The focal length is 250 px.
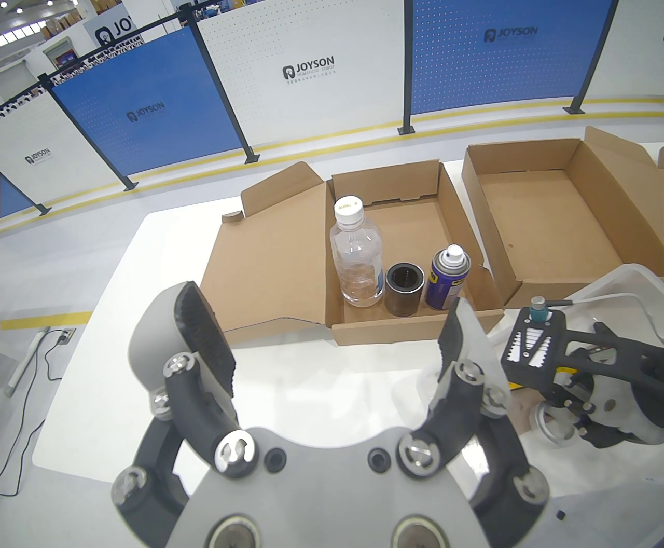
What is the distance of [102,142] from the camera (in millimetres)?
2306

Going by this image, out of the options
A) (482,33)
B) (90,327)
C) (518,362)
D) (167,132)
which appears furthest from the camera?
(167,132)

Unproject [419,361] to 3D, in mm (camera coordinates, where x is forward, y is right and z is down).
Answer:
(334, 125, 104)

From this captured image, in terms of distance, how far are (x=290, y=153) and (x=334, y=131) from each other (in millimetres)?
450

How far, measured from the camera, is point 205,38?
1681 mm

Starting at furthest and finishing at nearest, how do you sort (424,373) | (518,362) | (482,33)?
1. (482,33)
2. (424,373)
3. (518,362)

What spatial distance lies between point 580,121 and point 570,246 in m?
2.572

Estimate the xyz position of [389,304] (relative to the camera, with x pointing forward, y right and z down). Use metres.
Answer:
(0.362, 0.090, 0.029)

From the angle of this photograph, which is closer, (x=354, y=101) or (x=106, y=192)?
(x=354, y=101)

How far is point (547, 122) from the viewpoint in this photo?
6.201 ft

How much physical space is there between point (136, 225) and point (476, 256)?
105.27 inches

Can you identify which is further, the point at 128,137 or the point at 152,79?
the point at 128,137

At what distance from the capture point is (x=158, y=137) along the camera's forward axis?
2.287 meters

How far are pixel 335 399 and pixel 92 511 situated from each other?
0.384 m

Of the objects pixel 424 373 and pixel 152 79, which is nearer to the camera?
pixel 424 373

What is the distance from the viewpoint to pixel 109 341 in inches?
18.01

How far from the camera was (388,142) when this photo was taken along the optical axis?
2130mm

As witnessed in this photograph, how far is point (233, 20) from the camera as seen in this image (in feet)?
5.258

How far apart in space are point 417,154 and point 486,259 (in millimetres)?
1925

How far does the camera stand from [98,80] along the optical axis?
6.061ft

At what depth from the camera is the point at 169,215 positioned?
0.646 meters

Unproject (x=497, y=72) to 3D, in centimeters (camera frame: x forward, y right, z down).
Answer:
(181.0, 133.9, -167.5)

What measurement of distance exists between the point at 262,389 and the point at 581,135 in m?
2.816
